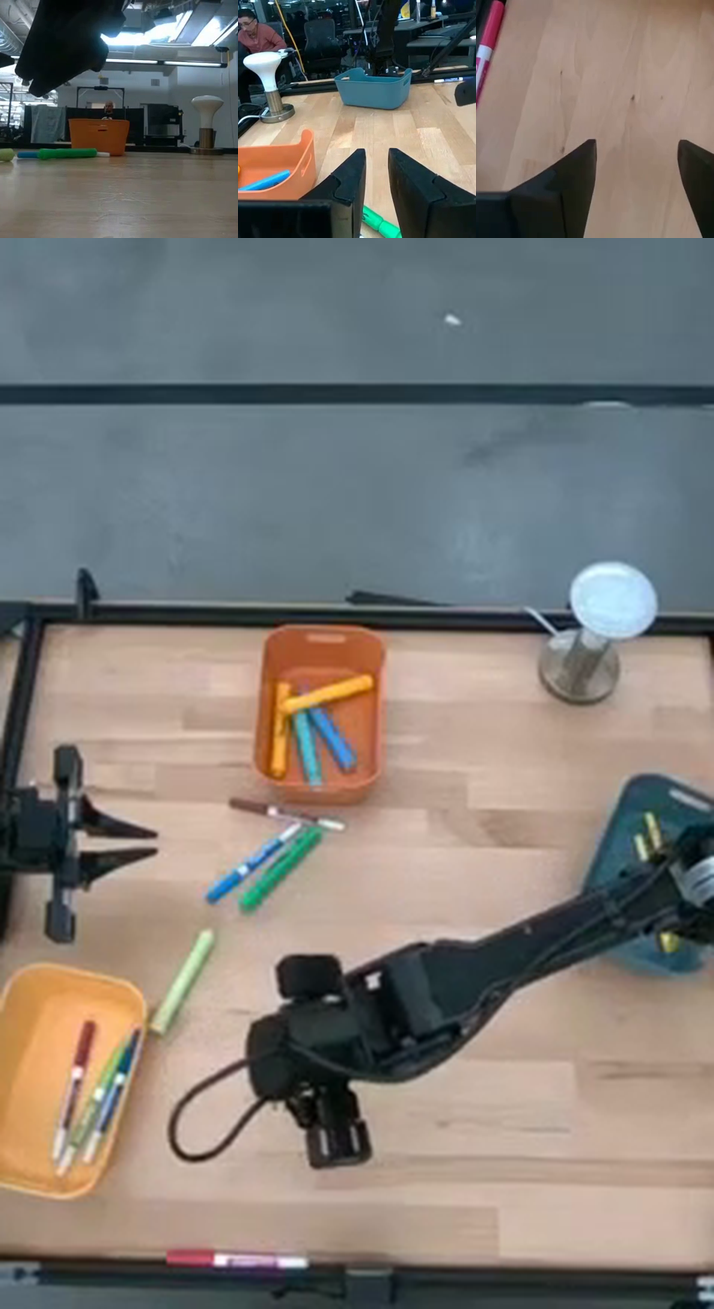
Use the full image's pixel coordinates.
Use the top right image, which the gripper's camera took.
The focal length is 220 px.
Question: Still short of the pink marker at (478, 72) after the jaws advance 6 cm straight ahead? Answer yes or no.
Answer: Yes

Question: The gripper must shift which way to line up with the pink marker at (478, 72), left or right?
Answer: Left

